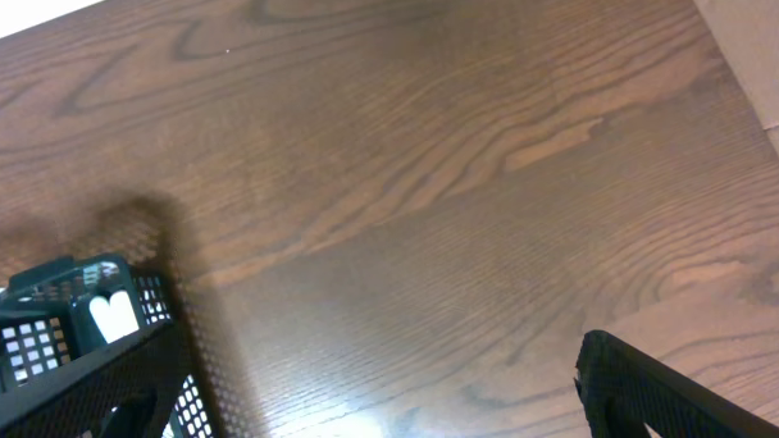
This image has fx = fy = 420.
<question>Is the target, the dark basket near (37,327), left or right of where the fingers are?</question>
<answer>Left.</answer>
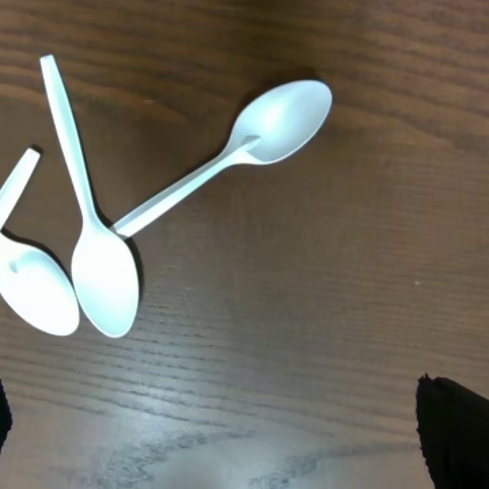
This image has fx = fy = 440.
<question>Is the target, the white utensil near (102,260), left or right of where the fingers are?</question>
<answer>Left.</answer>
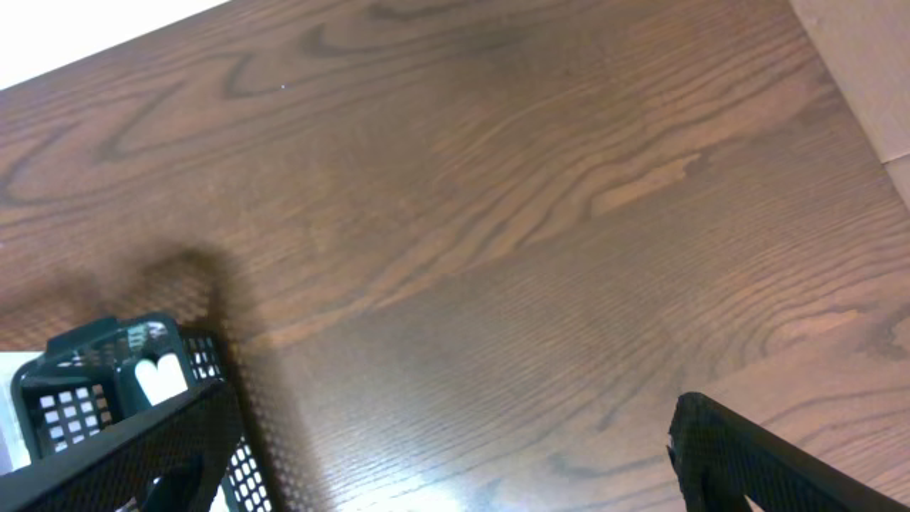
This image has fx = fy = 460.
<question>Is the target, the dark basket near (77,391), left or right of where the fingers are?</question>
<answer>Left.</answer>
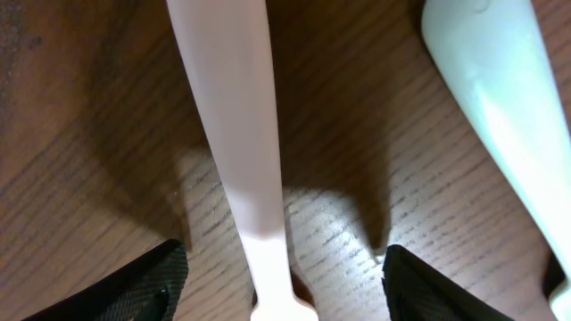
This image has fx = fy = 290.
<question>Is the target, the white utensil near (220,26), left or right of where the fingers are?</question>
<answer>Left.</answer>
